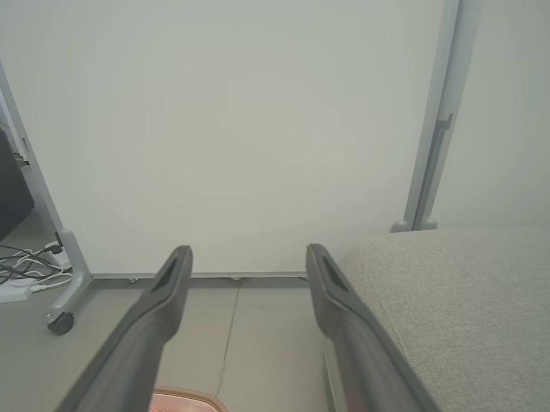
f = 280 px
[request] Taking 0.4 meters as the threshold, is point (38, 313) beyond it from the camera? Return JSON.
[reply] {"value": true}
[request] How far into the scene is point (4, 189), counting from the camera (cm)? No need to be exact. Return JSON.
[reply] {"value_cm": 133}
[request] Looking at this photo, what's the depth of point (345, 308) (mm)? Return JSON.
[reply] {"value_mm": 78}
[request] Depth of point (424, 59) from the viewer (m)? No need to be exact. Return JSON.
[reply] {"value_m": 0.64}
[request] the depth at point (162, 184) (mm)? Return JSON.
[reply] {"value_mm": 720}
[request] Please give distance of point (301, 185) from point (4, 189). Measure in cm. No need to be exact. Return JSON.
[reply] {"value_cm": 160}
